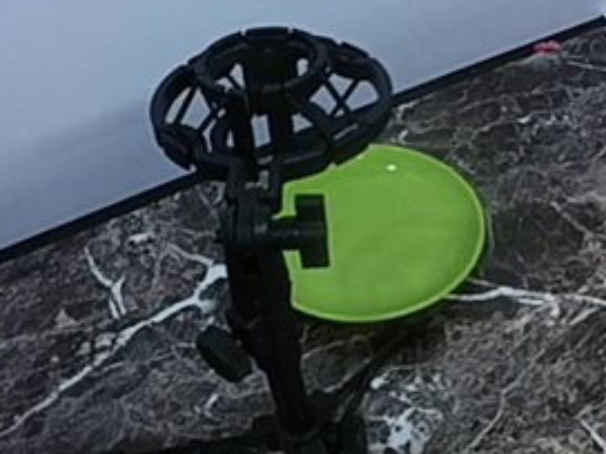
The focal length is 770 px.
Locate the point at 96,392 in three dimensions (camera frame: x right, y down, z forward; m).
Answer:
(-0.121, 0.098, 0.433)

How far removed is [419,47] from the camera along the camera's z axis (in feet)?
1.988

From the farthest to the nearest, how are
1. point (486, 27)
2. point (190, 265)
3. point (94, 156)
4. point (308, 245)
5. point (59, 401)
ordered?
point (486, 27) > point (94, 156) > point (190, 265) > point (59, 401) > point (308, 245)

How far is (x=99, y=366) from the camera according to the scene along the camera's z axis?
1.466ft

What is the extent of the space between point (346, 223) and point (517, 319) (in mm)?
128

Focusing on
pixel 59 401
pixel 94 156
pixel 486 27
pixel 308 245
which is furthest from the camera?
pixel 486 27

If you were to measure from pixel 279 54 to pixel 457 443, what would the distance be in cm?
22.0

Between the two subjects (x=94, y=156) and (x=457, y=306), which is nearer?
(x=457, y=306)

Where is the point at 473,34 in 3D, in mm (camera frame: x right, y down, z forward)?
(143, -163, 621)

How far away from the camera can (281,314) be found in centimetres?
26.9

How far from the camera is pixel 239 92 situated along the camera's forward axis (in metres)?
0.284

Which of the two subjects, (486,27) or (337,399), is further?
(486,27)

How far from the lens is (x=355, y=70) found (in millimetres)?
314

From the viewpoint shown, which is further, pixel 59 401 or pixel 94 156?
pixel 94 156

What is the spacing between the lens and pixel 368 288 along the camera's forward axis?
458 mm

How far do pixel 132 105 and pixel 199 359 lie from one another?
0.190 metres

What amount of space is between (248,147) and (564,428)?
0.230 m

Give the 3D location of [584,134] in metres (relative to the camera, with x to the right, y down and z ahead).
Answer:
(0.208, -0.067, 0.536)

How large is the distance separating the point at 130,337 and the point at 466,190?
0.762 feet

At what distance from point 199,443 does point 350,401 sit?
0.261 feet

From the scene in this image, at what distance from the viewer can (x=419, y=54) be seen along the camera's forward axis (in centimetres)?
61.0

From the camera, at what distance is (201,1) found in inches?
19.55

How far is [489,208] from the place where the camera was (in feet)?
1.639
